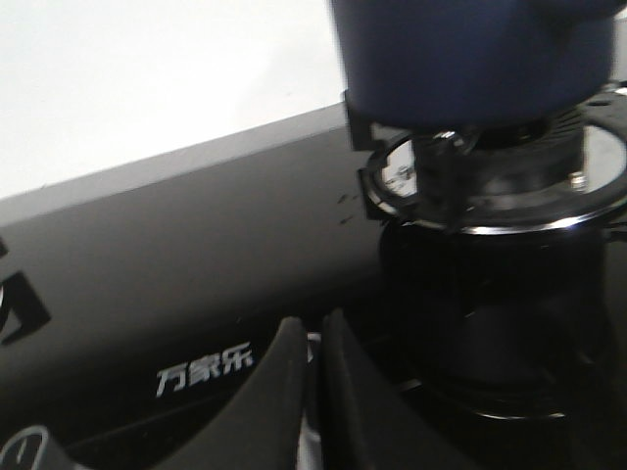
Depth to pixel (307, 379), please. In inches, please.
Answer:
Approx. 4 in
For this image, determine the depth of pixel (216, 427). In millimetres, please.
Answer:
Approx. 66 mm
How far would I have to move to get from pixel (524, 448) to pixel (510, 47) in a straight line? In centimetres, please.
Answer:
Approx. 16 cm
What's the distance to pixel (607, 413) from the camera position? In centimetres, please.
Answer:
Approx. 17 cm
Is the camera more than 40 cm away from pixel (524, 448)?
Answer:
No
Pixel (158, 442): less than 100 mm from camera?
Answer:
No
